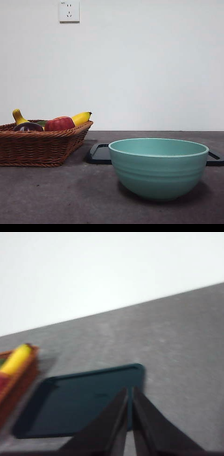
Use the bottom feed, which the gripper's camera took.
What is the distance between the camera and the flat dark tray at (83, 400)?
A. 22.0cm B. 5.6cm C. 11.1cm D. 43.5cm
D
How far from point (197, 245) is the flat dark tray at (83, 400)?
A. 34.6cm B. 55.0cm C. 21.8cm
B
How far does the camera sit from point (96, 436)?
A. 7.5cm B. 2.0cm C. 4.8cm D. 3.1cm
A
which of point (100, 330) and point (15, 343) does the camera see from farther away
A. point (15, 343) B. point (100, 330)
A
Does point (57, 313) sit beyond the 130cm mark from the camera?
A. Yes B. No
B
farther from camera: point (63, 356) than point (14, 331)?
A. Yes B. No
B
